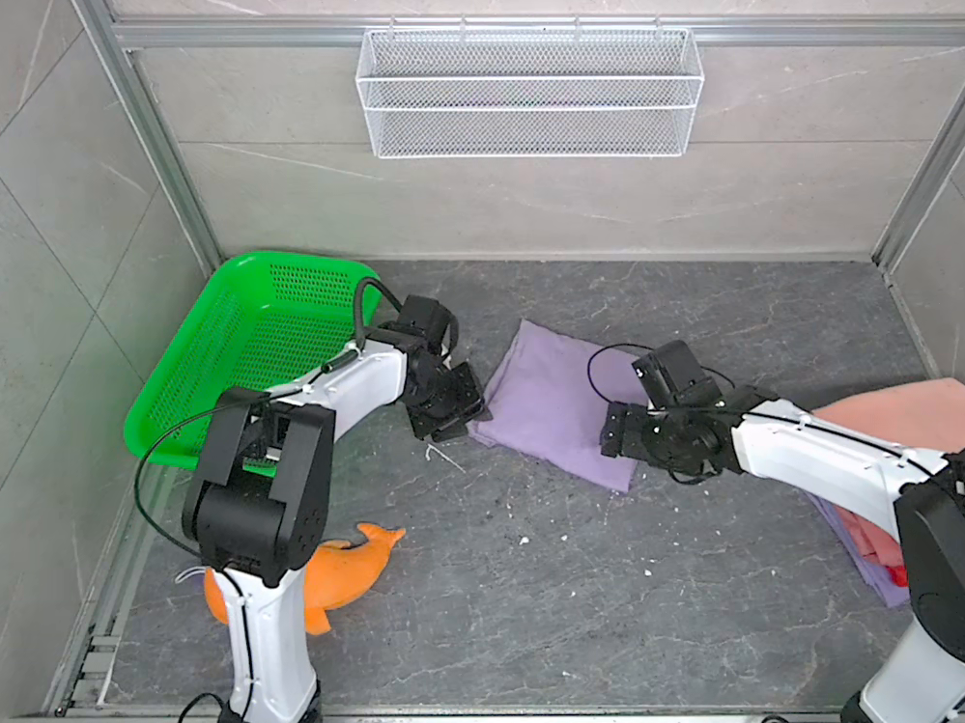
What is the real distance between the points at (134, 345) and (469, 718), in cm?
67.2
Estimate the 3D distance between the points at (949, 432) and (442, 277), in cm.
78.4
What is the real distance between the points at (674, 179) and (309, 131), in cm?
58.0
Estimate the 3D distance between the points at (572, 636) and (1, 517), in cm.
64.8
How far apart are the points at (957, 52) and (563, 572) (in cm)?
88.7
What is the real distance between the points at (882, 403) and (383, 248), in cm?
82.2
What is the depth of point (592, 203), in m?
1.172
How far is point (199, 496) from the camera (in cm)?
53.8
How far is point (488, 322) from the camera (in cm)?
114.2
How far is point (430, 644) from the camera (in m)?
0.834
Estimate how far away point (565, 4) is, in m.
0.917
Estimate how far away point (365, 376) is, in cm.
65.7
